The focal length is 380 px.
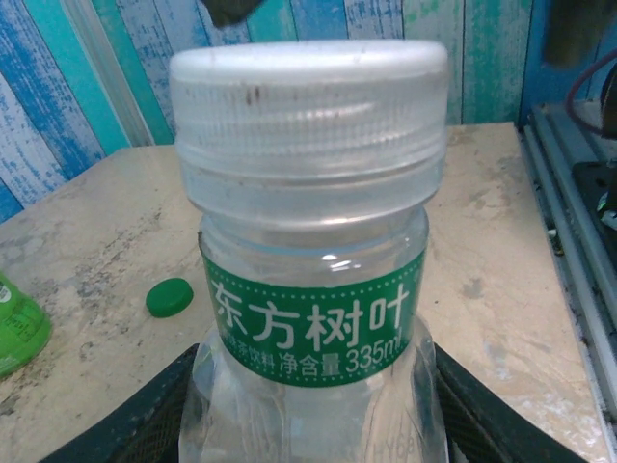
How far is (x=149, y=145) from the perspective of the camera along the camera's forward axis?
2.623 feet

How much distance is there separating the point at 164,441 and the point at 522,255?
1.002ft

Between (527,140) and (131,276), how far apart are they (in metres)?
0.515

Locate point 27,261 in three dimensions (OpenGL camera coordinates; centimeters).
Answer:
(-34.0, -3.6, -44.7)

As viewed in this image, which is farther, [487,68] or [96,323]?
[487,68]

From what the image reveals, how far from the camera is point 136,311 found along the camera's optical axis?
0.336 metres

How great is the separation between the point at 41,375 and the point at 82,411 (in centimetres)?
6.4

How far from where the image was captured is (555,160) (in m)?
0.417

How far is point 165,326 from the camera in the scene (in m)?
0.312

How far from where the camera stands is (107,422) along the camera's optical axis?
0.195ft

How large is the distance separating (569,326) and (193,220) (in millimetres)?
381

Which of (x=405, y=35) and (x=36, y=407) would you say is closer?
(x=36, y=407)

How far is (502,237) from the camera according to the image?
32.2 centimetres

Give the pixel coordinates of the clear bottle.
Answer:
(313, 338)

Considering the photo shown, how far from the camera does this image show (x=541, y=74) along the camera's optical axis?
1.708 feet

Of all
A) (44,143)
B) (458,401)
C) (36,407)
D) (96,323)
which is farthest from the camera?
(44,143)

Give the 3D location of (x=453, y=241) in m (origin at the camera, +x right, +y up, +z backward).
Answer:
(0.126, -0.008, -0.331)

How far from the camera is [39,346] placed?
1.015 ft
